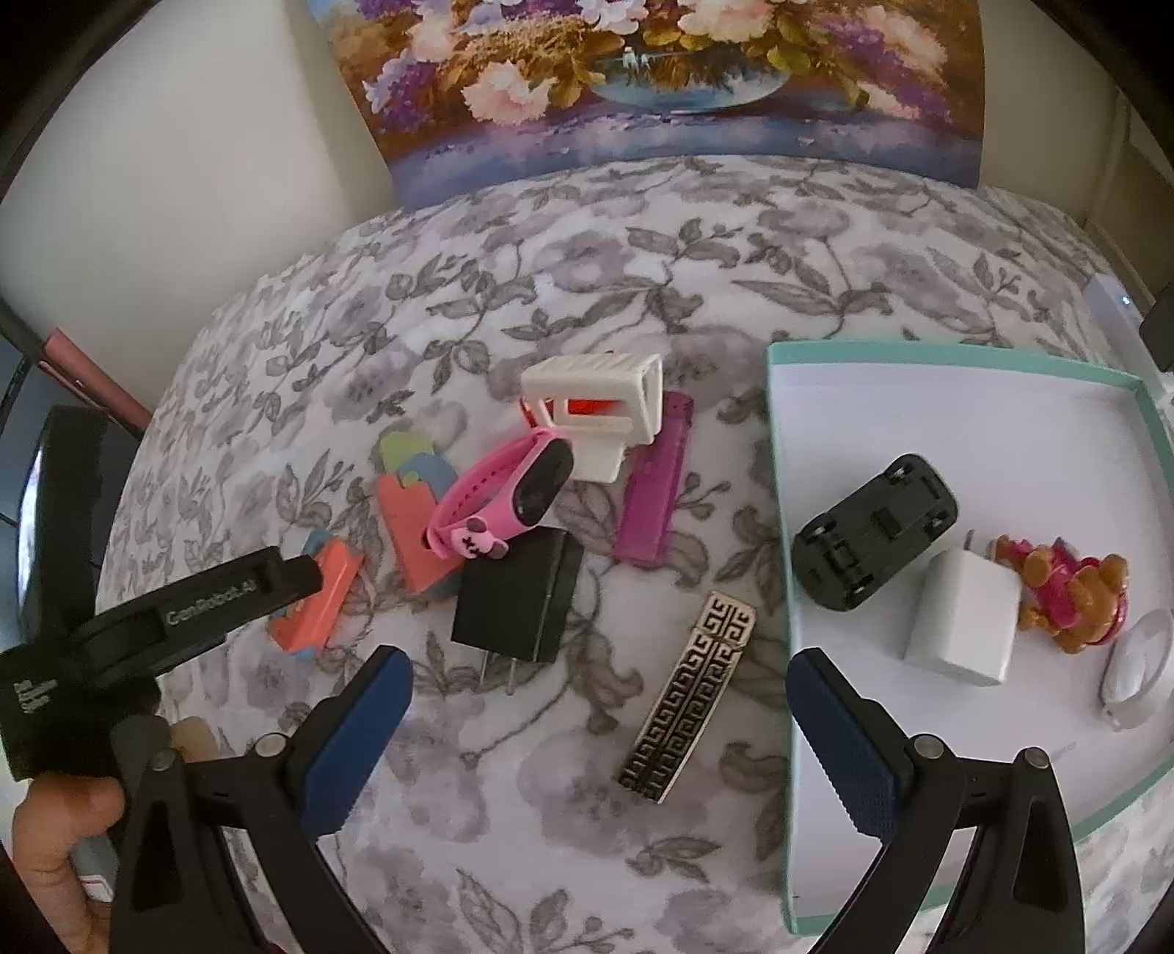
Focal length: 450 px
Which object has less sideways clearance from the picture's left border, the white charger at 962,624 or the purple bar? The purple bar.
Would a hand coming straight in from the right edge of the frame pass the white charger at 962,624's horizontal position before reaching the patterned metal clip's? Yes.
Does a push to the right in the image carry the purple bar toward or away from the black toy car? Toward.
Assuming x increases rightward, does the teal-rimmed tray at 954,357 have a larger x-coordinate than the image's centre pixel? Yes.
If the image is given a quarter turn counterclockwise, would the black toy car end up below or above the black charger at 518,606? Above.
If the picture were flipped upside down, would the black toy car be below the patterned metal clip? Yes.
